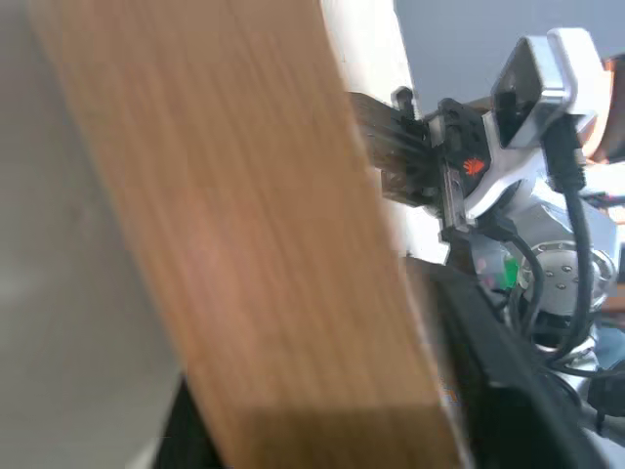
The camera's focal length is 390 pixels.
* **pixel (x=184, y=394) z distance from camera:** 6.7cm
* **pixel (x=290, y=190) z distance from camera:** 5.8cm
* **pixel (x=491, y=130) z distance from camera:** 19.2cm
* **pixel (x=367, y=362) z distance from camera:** 5.8cm
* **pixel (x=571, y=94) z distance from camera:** 14.9cm
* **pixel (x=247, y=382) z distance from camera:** 5.9cm
